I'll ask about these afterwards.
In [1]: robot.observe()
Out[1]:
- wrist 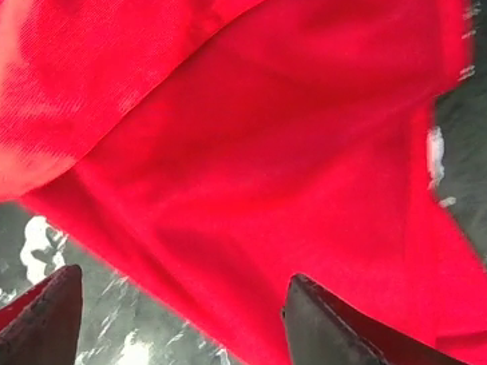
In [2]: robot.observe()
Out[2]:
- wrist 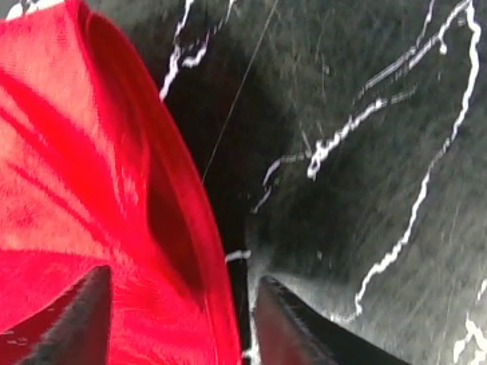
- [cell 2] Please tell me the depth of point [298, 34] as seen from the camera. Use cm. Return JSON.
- {"result_cm": 14.3}
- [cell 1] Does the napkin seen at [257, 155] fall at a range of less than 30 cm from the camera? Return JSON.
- {"result": true}
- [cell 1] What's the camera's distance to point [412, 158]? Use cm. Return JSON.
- {"result_cm": 19.0}
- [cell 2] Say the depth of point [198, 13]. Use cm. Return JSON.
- {"result_cm": 14.7}
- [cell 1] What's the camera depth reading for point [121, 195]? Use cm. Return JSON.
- {"result_cm": 20.9}
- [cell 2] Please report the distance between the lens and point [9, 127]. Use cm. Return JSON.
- {"result_cm": 14.0}
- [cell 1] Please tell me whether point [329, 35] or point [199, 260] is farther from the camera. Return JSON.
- {"result": "point [199, 260]"}
